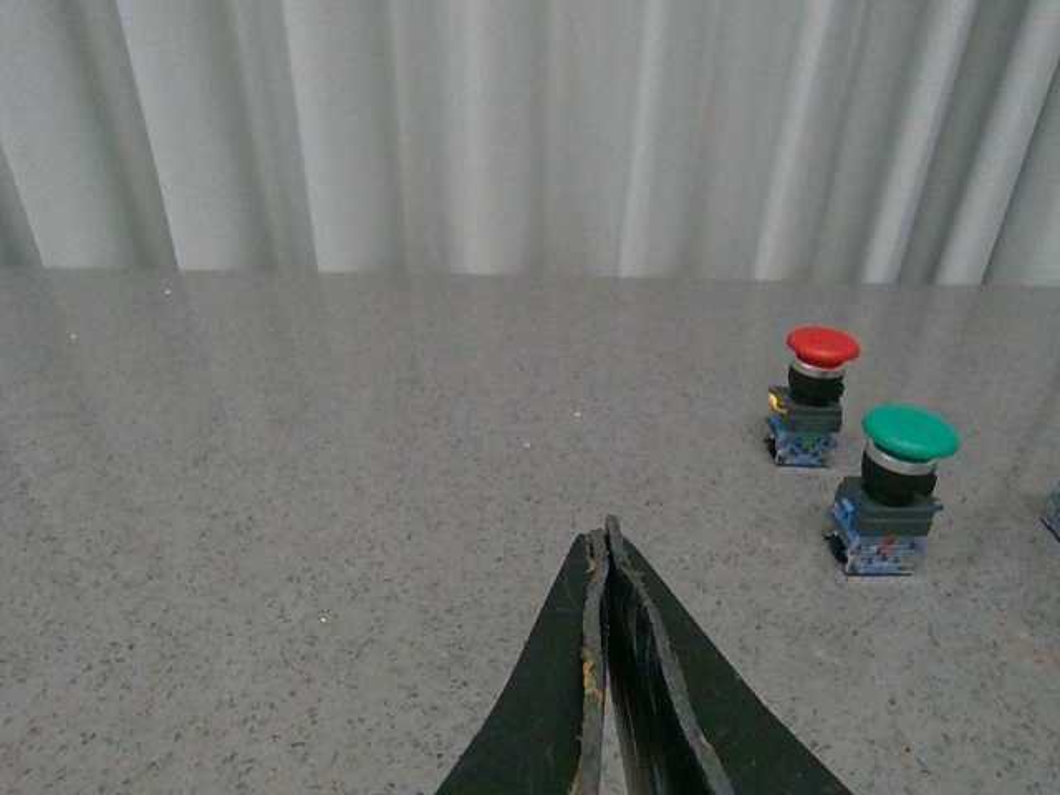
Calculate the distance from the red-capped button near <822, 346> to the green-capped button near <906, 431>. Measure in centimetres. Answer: Around 8.2 centimetres.
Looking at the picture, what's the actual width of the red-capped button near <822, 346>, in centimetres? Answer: Around 3.5 centimetres.
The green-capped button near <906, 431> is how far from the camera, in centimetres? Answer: Around 28.5 centimetres.
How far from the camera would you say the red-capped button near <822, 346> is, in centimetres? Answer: Around 35.5 centimetres.
